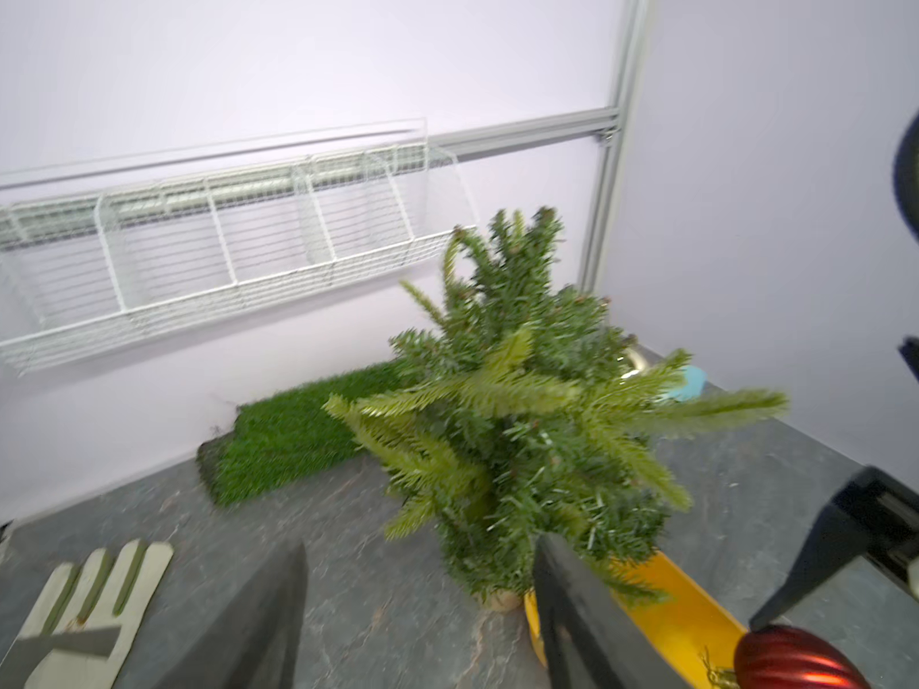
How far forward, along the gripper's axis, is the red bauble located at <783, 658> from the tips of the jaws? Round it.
Around 0.04 meters.
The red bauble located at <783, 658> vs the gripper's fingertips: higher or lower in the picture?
Lower.
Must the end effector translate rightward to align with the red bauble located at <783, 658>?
Yes.
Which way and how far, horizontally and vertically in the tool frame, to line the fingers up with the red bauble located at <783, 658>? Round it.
Right: 0.18 meters and down: 0.13 meters.
